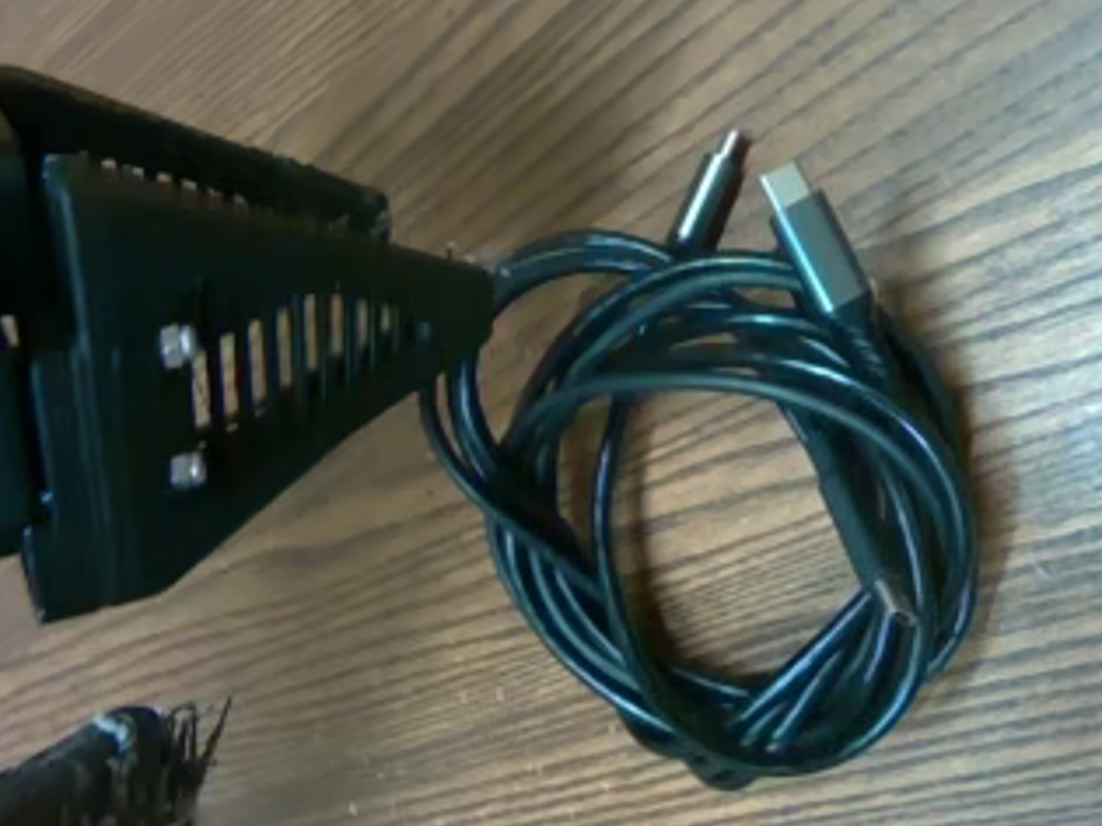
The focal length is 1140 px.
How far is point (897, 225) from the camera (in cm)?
24.6
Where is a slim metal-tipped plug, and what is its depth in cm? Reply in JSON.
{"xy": [809, 229], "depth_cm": 22.4}
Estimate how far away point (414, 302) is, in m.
0.206
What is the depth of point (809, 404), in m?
0.225
